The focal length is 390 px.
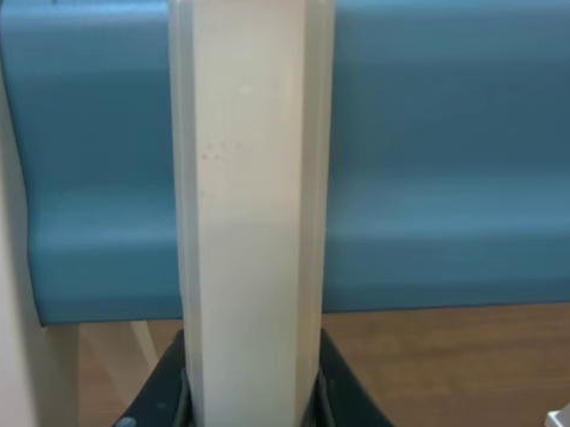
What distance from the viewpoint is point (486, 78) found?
0.259 ft

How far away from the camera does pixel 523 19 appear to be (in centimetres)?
7.7

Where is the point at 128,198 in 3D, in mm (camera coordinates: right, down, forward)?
(-32, -3, 77)

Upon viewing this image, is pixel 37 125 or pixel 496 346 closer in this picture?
pixel 37 125

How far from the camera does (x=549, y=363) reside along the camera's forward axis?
35.1 cm

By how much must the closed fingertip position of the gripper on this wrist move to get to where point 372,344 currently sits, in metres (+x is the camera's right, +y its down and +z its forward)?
(0.088, 0.089, 0.264)

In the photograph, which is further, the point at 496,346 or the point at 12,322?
the point at 496,346

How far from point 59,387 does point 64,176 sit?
0.180 ft

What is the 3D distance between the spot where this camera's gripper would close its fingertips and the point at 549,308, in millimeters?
424

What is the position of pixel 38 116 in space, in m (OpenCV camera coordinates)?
(-0.048, -0.019, 0.071)

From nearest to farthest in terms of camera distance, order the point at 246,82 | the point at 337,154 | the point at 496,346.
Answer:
the point at 246,82 → the point at 337,154 → the point at 496,346

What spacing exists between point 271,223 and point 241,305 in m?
0.015

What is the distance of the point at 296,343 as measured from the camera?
0.218 ft

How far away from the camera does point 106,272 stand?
0.078 m

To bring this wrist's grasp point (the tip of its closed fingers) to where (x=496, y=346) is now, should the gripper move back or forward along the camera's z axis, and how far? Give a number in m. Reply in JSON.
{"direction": "forward", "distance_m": 0.267}

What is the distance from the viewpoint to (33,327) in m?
0.079

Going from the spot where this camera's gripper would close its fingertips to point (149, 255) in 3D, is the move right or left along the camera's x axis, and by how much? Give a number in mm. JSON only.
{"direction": "left", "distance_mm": 19}

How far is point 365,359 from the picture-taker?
13.65 inches

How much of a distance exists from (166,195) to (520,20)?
0.076m

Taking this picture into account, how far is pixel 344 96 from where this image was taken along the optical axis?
7.7 centimetres

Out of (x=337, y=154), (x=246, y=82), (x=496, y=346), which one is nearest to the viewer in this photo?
(x=246, y=82)

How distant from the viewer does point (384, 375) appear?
33.2cm

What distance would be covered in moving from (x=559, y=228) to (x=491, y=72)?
3.6 cm

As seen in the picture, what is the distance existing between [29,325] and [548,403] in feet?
1.210

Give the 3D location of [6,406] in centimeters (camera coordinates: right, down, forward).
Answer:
(-6.1, 4.2, 7.9)

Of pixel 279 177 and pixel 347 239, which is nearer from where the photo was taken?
pixel 279 177

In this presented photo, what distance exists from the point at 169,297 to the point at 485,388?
33.0 centimetres
